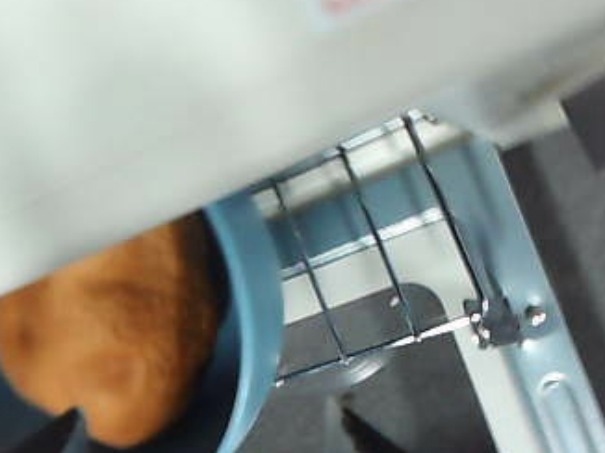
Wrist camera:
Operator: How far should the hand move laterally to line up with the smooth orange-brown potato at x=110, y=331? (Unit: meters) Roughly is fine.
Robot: left: 0.03 meters
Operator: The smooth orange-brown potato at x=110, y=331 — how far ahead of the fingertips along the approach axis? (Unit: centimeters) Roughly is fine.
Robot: about 9 centimeters
